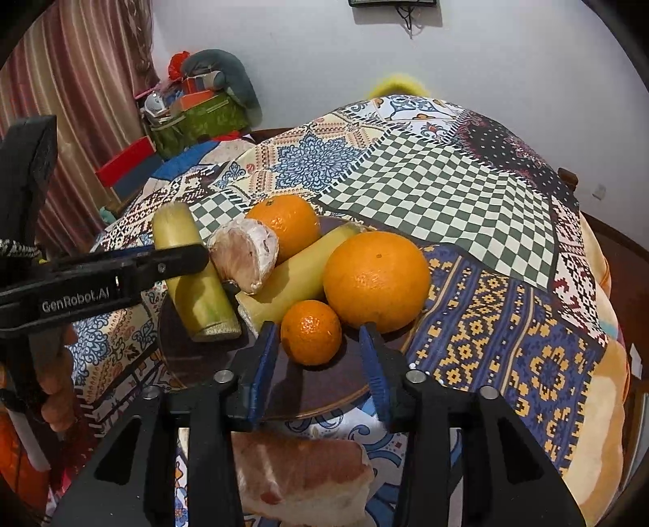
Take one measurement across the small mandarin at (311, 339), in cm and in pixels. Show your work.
Actual size ≈ 3.7 cm
Edges: (311, 300), (311, 366)
Size in the image = 366 − 300 = 66 px
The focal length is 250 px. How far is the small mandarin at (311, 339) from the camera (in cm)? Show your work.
Distance = focal length × actual size / size in the image = 250 × 3.7 / 66 = 14.0 cm
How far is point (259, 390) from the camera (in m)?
0.072
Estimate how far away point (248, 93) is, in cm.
122.5
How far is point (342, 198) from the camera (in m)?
0.277
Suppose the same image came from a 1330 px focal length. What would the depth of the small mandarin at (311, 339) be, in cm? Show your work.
Distance = focal length × actual size / size in the image = 1330 × 3.7 / 66 = 74.6 cm
